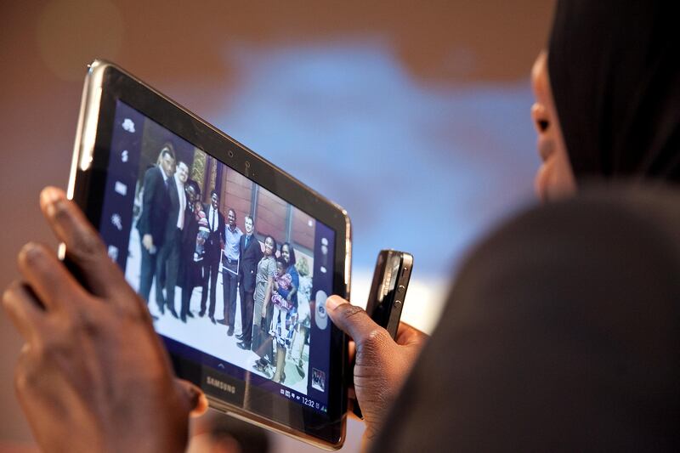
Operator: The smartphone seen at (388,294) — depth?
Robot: 907 mm
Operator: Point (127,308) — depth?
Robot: 608 mm
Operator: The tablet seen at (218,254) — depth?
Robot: 755 mm
